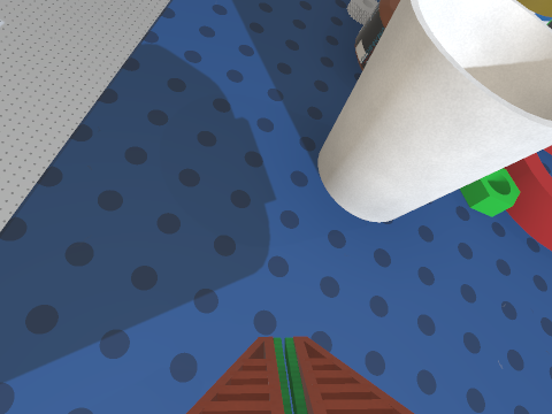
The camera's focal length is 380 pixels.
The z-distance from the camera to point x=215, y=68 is 197 mm.
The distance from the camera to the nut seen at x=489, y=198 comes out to 209 mm.
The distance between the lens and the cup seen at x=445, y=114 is 120 mm.
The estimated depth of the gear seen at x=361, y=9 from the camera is 266 mm.
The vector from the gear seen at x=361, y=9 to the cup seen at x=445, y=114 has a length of 181 mm.
